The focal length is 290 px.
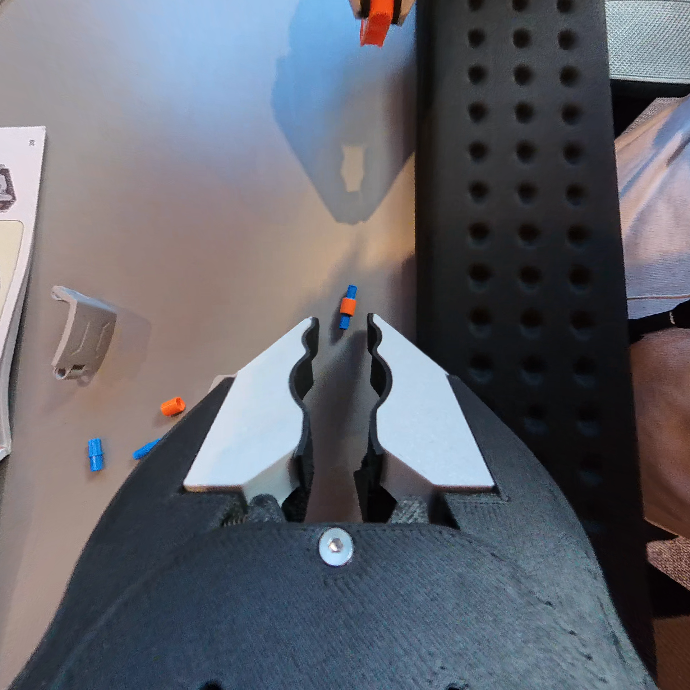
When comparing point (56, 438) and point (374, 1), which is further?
point (56, 438)

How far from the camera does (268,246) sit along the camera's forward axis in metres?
0.164

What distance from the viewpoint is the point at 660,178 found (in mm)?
160

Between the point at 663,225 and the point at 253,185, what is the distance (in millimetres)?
220

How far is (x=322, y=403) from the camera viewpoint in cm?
15.4

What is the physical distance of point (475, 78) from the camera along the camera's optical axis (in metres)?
0.151

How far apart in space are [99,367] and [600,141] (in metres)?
0.287

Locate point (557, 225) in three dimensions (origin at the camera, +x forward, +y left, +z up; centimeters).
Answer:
(14.1, -10.4, 5.8)

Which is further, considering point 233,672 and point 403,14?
point 403,14

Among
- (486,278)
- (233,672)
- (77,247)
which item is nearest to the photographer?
(233,672)

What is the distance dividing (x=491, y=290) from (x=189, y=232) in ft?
0.544

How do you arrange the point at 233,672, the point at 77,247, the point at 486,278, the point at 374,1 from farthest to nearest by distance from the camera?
the point at 77,247, the point at 486,278, the point at 374,1, the point at 233,672

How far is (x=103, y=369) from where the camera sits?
0.157 metres

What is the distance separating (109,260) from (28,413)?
9.3cm

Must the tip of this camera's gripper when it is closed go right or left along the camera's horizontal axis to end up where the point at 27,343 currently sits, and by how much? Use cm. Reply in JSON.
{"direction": "left", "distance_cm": 17.4}

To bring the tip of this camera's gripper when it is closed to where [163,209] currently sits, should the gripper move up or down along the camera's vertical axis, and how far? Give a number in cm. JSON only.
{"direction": "up", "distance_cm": 6.4}

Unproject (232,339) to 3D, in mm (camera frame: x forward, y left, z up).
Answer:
(159, 62, 3)

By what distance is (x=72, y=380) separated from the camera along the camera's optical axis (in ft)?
0.515

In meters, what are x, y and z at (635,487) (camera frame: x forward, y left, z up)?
(0.129, -0.129, -0.063)

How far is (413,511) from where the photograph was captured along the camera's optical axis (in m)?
0.058

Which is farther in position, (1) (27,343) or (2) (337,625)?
(1) (27,343)

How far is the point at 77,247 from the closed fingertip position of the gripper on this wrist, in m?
0.158

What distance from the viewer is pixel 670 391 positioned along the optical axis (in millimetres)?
149

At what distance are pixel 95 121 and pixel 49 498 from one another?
0.215 m

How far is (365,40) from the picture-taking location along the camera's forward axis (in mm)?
98

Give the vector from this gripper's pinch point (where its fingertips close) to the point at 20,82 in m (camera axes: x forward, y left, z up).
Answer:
(0.023, 0.197, 0.146)

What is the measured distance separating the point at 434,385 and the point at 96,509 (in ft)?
0.598
